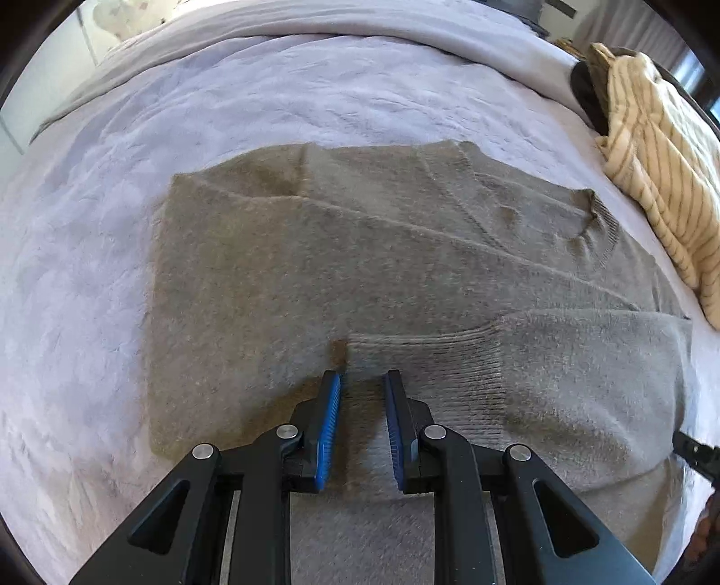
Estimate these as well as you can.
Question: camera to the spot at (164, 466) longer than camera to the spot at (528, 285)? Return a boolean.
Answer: False

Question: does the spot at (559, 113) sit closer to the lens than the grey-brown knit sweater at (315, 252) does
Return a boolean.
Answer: False

